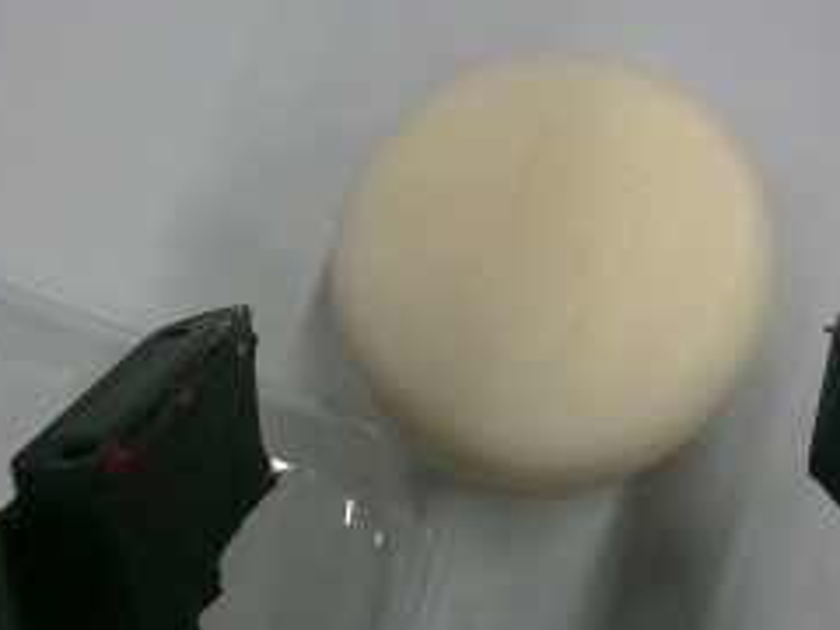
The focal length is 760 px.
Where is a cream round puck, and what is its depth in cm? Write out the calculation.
Pixel: (554, 267)
Opposite edges: (362, 366), (751, 172)
Apparent span = √((751 - 362)² + (366 - 172)²) = 435 px
Actual span ≈ 6.1 cm
Distance = focal length × actual span / apparent span = 760 × 6.1 / 435 = 10.7 cm
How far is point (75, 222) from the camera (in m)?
0.157
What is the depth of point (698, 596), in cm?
12.9
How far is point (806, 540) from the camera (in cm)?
12.9
